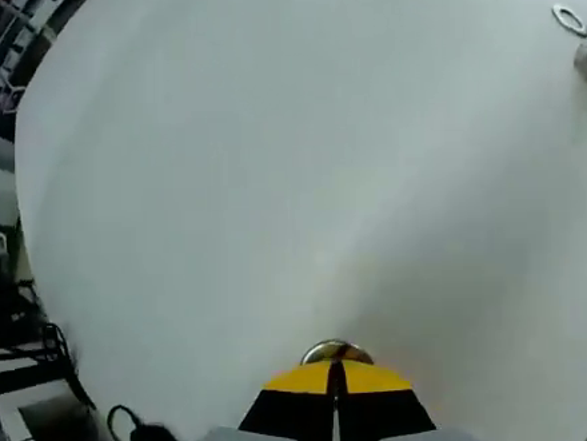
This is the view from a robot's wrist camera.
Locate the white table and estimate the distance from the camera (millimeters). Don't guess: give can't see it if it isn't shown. (327, 138), 146 mm
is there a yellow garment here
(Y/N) N.
